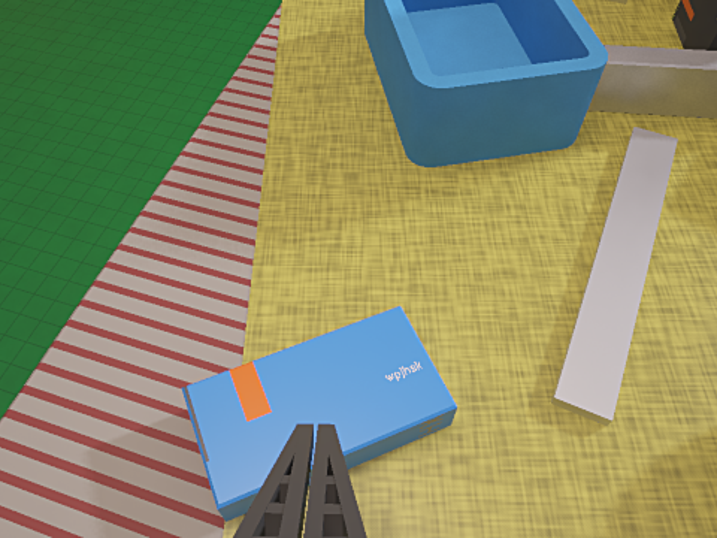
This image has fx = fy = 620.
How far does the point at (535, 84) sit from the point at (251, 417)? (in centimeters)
15.4 cm
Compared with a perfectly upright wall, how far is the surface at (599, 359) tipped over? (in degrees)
90°
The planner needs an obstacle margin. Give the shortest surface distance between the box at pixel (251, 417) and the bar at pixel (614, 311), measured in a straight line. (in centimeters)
3.2 cm
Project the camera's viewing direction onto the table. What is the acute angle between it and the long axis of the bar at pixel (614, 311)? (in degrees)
24°
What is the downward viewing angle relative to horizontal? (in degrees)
55°
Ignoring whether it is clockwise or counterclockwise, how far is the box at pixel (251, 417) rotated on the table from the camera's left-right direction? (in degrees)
24°
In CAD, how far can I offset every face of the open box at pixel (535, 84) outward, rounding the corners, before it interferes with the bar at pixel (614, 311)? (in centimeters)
2.0 cm
